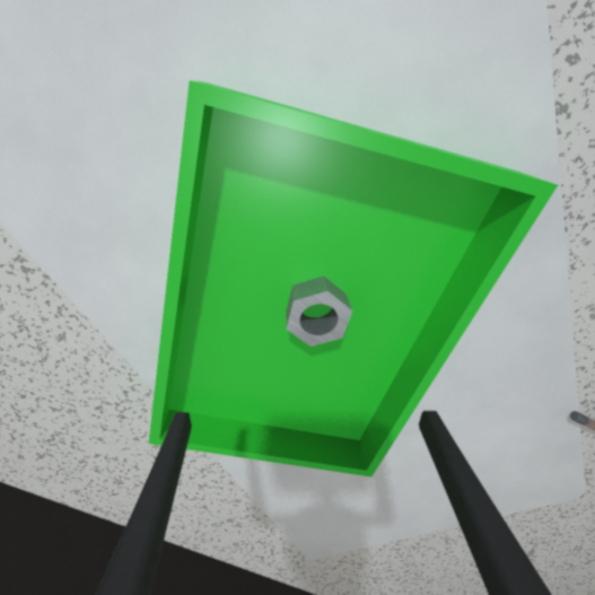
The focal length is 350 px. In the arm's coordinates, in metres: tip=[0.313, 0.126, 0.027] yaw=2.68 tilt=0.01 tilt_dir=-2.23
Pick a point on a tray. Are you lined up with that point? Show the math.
Tray: at (341, 232)
Spot straight below the gripper: (296, 313)
Error right in the picture: about 0.023 m
Error up in the picture: about 0.039 m
Picture right, in the arm's axes = (cos(yaw), sin(yaw)) = (cos(2.68), sin(2.68)) = (-0.895, 0.445)
Picture up, in the arm's axes = (-sin(yaw), cos(yaw)) = (-0.445, -0.895)
Move = error right * picture right + error up * picture up = 0.023 * (-0.895, 0.445) + 0.039 * (-0.445, -0.895) = (-0.038, -0.025) m
Target = tip + move = (0.313, 0.126) + (-0.038, -0.025) = (0.275, 0.101) m
Length of the move = sqrt((-0.038)^2 + (-0.025)^2) = 0.045 m
Lined up (within 0.02 m)? 0.045 >= 0.02, so no
